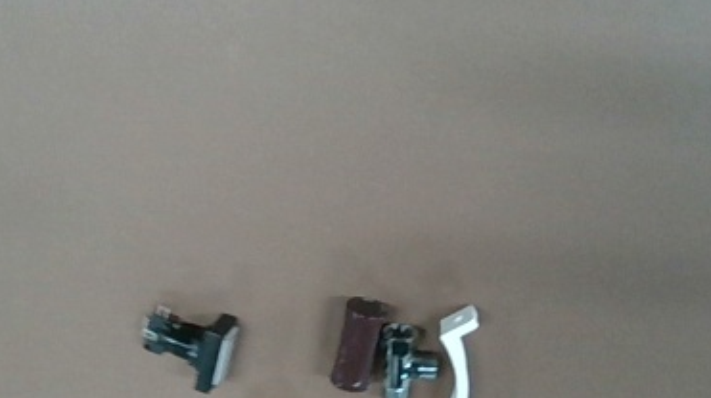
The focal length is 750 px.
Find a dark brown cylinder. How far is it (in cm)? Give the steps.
Location: (365, 318)
Endpoints: (349, 391), (369, 300)
Size in pixels = √((369 - 349)² + (391 - 300)²) = 93 px
Actual size ≈ 6.6 cm
Distance = focal length · actual size / size in pixels = 750 · 6.6 / 93 = 53.2 cm
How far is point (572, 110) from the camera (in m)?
0.46
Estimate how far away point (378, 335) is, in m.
0.51
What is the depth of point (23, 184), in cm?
51.0
